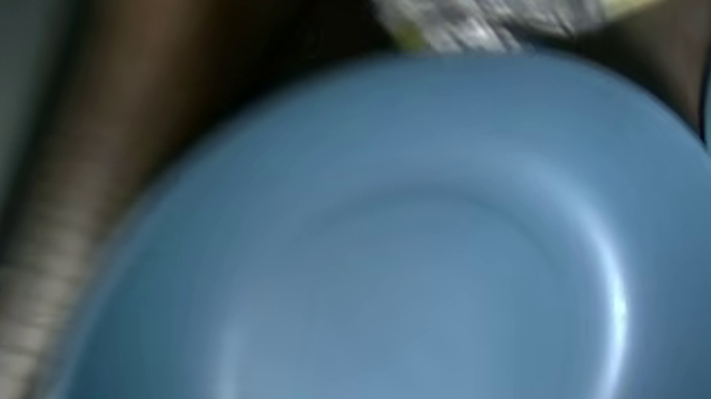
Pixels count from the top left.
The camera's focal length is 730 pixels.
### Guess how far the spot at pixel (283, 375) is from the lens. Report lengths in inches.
8.7

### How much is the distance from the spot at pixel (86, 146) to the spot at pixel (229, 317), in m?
0.059

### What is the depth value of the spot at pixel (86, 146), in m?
0.195

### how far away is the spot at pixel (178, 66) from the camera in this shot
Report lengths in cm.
19.7

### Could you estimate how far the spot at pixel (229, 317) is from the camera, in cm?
21.4

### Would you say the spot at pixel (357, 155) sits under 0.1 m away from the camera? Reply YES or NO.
NO

